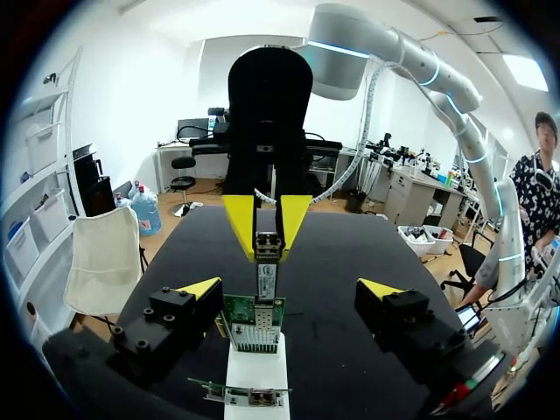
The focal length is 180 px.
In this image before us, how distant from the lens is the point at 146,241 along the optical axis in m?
1.417

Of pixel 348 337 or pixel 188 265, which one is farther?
pixel 188 265

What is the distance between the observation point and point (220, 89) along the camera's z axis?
228.1 centimetres

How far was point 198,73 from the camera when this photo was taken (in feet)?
6.866

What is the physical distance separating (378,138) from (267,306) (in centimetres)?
309.5

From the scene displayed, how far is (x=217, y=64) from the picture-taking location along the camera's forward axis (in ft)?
6.728

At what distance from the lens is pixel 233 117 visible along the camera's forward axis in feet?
0.451

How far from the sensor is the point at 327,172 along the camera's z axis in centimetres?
252.4

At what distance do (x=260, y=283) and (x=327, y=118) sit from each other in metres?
2.899

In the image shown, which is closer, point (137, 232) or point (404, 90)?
point (137, 232)

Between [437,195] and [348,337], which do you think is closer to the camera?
[348,337]

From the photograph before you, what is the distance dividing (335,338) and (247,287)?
0.183 metres

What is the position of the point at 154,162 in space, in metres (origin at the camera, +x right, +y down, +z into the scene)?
(-1.940, -0.749, 2.074)

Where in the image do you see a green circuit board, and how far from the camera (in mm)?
[255,319], 148 mm

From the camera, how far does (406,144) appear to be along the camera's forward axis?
2.480 m

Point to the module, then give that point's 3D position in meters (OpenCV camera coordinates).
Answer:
(267,263), at (-0.013, 0.030, 0.108)

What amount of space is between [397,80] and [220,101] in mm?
2898

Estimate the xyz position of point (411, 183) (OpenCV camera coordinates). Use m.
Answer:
(1.210, -0.302, 1.499)

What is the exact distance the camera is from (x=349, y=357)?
205mm
